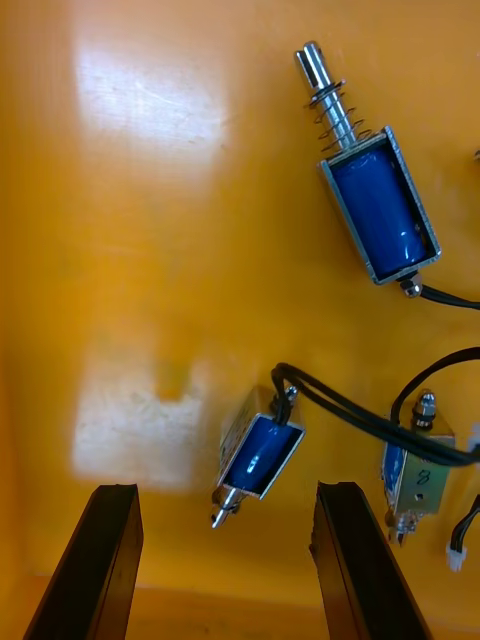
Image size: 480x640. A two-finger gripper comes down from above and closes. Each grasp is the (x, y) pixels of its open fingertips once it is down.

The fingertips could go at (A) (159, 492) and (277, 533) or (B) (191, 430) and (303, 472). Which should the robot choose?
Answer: B

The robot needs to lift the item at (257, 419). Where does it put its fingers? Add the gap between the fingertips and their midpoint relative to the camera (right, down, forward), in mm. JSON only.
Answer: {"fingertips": [[189, 434], [301, 476]], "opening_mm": 39, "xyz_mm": [5, 46, 123]}

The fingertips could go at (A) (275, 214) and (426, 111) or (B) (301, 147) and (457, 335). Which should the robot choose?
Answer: A

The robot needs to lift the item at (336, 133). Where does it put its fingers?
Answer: [[281, 220], [436, 135]]

